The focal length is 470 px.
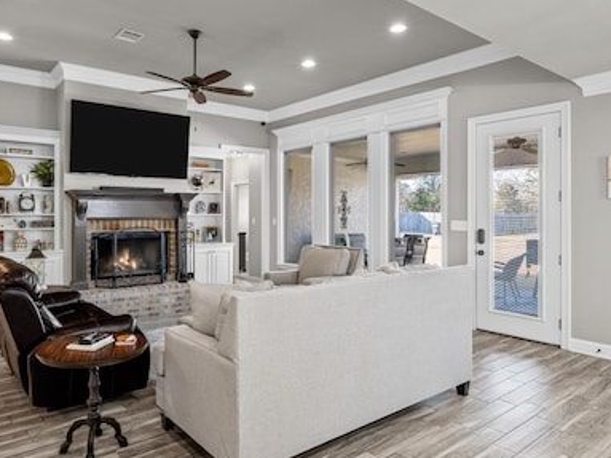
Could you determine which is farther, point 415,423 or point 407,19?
point 407,19

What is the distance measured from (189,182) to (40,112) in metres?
2.35

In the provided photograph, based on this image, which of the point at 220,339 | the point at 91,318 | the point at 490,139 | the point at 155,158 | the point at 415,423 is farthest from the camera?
the point at 155,158

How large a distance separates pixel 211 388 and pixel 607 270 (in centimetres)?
385

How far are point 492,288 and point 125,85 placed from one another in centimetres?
515

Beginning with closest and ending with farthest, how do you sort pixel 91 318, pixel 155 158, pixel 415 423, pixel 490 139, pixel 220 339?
pixel 220 339 → pixel 415 423 → pixel 91 318 → pixel 490 139 → pixel 155 158

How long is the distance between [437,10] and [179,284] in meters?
5.02

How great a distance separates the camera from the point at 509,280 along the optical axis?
5108 millimetres

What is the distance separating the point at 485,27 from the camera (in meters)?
3.11

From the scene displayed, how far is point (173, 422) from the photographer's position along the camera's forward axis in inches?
111

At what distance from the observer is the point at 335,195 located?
7117mm

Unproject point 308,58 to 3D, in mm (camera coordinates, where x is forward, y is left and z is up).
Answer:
(5302, -26, 1964)

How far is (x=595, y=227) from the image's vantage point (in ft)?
14.7

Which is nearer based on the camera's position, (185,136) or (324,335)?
(324,335)

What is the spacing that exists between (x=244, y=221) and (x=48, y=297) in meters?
5.69

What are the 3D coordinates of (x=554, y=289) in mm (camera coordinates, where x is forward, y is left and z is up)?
(4797, -2440, -585)

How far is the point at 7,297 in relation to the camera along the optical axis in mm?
2894

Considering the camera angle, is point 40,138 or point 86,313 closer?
point 86,313

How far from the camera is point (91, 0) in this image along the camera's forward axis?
380 cm

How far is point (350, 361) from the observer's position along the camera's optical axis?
2684 mm

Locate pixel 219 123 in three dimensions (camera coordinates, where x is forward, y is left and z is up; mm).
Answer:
(7495, 1413, 1722)

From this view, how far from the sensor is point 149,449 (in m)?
2.67

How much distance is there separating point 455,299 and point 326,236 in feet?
12.5
